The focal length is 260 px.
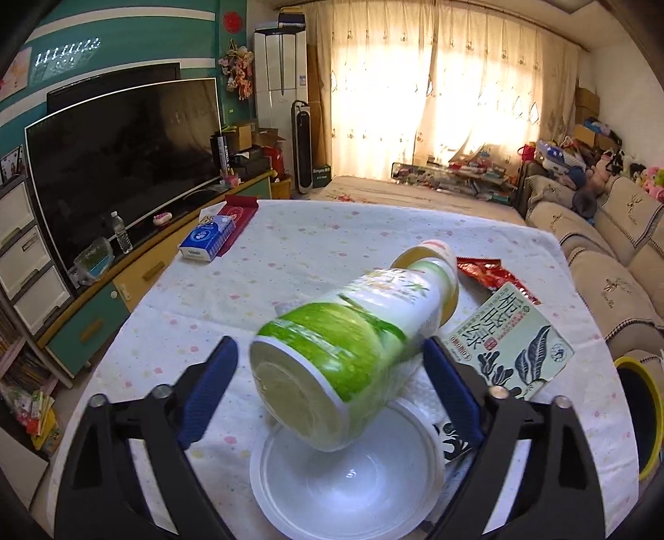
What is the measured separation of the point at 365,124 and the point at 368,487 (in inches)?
116.38

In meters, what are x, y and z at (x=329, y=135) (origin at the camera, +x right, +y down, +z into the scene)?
(-0.005, -1.541, 2.604)

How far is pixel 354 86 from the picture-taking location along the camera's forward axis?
2233mm

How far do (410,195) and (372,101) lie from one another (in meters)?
1.20

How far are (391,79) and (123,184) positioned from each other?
2612mm

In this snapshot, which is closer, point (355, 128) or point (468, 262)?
point (468, 262)

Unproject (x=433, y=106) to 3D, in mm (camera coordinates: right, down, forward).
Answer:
(1093, -1743, 2111)

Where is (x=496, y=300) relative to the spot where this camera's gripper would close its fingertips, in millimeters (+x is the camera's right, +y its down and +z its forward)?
(113, -17, 17)

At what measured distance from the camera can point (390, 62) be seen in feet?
6.41

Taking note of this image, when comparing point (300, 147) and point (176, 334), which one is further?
point (300, 147)

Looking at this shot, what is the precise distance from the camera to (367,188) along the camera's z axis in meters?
2.25

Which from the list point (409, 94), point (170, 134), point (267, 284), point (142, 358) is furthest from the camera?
point (409, 94)

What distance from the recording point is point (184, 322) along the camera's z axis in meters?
0.24

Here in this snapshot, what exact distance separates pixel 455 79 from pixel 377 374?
2940 millimetres

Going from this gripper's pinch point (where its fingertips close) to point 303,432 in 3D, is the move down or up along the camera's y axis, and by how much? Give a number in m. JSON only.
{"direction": "down", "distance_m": 0.034}

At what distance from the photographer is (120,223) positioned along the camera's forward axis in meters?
1.02

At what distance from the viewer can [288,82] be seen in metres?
2.01

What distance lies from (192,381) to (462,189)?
2602 mm

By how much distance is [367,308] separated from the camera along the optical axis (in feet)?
0.36

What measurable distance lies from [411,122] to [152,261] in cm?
268.1

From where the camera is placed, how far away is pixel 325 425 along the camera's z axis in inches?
3.38

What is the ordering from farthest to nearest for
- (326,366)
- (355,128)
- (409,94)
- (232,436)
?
(355,128) → (409,94) → (232,436) → (326,366)

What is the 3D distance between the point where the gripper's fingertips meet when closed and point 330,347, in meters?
0.04

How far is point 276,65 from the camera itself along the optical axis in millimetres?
1864

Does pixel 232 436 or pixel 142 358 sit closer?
pixel 232 436

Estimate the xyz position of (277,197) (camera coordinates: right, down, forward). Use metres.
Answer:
(-0.495, -0.697, 2.297)

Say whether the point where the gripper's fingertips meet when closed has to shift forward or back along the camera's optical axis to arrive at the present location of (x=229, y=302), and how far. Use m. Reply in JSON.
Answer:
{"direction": "forward", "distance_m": 0.141}
